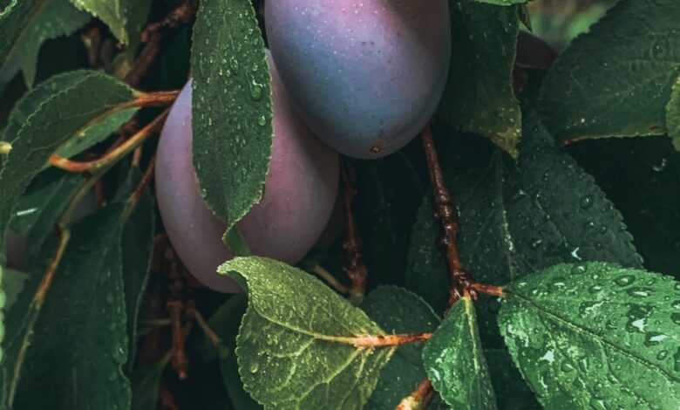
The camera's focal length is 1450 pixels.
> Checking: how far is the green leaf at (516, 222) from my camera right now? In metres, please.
0.333 m.
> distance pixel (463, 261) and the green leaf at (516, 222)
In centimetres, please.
1.5 cm.
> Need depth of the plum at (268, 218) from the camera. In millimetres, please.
329 mm.
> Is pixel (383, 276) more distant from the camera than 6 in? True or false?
True.
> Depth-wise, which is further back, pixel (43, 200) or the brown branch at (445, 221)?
Pixel (43, 200).
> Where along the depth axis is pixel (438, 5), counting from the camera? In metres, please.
0.309 m.
